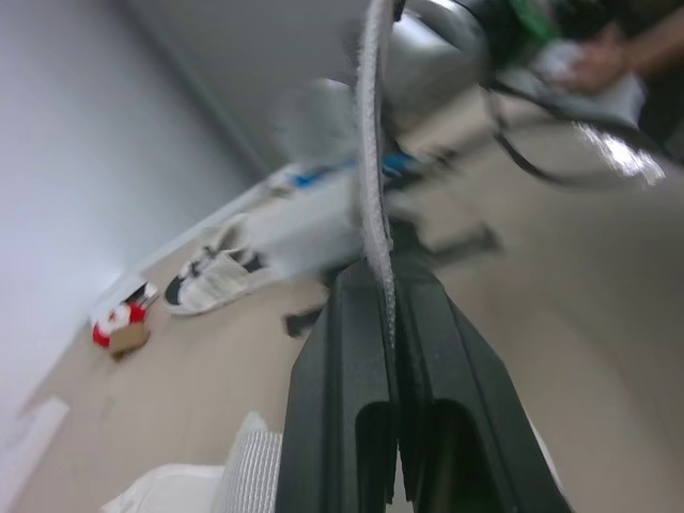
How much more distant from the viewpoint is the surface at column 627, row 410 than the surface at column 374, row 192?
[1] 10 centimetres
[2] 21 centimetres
[1] 10 centimetres
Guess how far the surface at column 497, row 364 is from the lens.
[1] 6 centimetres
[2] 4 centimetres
[1] 6 centimetres
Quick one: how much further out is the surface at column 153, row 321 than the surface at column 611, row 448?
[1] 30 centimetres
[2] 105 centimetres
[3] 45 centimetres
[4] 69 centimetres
[3] 45 centimetres
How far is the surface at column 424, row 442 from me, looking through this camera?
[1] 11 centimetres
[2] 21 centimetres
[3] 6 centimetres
[3] 6 centimetres
